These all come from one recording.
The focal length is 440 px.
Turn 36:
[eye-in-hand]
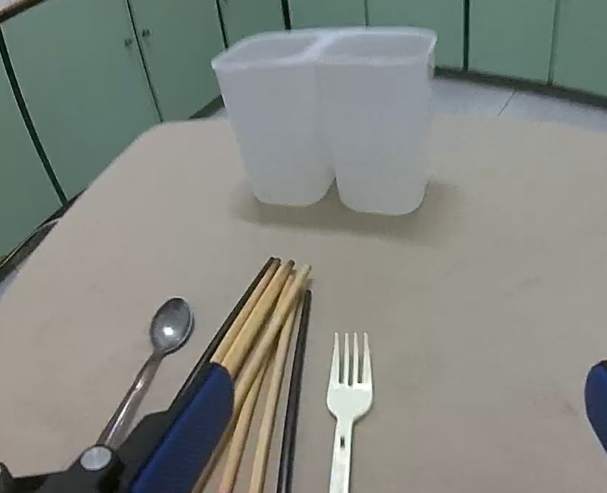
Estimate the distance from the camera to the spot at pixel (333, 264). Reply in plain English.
It's 298 mm away.
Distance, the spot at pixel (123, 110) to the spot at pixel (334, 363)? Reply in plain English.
It's about 1520 mm.
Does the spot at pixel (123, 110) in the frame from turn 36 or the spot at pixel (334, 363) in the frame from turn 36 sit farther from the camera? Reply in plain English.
It would be the spot at pixel (123, 110) in the frame from turn 36.
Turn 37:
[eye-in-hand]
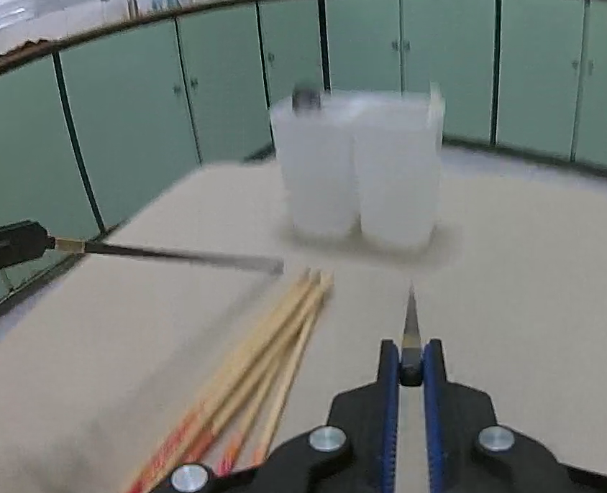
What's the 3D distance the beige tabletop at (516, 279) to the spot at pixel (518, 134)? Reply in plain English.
Close to 1601 mm.
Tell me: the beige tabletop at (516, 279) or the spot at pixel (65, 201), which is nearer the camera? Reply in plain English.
The beige tabletop at (516, 279) is closer.
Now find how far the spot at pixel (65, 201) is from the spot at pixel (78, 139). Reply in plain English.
Roughly 218 mm.
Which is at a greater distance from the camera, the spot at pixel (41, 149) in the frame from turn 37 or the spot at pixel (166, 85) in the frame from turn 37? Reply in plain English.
The spot at pixel (166, 85) in the frame from turn 37, it's more distant.
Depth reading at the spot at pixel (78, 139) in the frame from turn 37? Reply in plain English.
1381 mm from the camera.
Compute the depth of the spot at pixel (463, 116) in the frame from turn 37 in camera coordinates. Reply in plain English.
I'd estimate 1805 mm.
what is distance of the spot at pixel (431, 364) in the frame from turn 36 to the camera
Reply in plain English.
Around 224 mm.
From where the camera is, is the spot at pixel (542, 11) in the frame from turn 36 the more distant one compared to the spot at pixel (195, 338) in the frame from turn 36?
Yes
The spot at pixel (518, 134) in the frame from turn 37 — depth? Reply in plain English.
Somewhere near 1663 mm.
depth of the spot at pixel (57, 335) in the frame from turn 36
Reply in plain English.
Looks like 301 mm.
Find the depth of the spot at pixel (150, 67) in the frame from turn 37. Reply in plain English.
I'd say 1479 mm.
